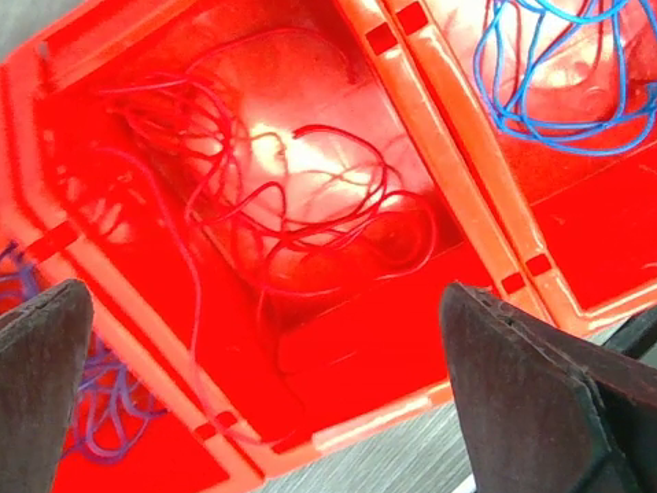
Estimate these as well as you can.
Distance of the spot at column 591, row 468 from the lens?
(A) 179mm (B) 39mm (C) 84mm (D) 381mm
(C)
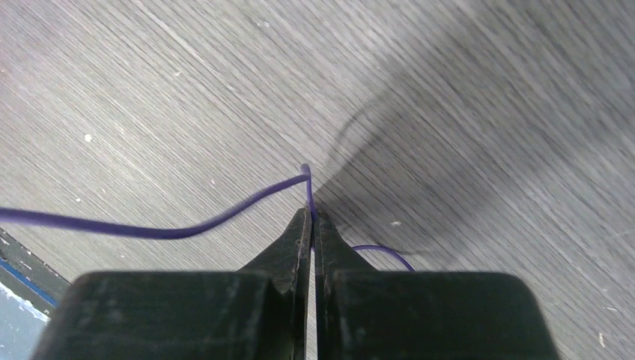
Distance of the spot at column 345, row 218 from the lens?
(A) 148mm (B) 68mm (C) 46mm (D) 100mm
(A)
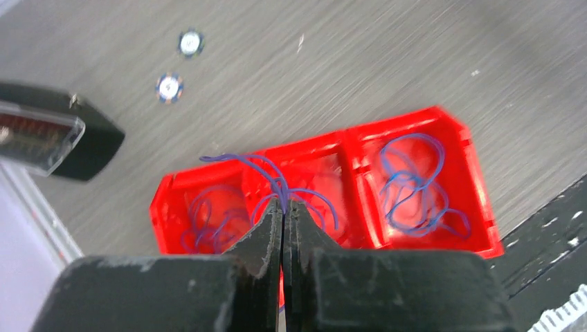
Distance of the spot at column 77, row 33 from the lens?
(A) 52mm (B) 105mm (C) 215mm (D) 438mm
(D)
